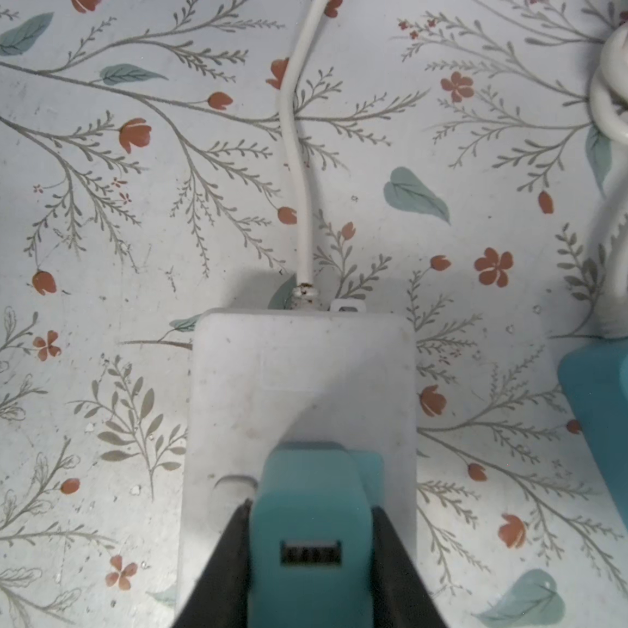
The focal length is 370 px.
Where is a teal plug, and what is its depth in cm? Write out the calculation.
Pixel: (318, 495)
Edges: (250, 547), (372, 550)
Span in pixels = √((372 − 250)² + (550 − 547)²) = 122 px
True span ≈ 2.5 cm
Distance = focal length × true span / span in pixels = 370 × 2.5 / 122 = 7.6 cm
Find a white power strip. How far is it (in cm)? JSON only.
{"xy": [296, 375], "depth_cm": 12.5}
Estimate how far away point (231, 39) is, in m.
0.176
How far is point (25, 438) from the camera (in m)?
0.154
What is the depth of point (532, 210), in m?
0.162
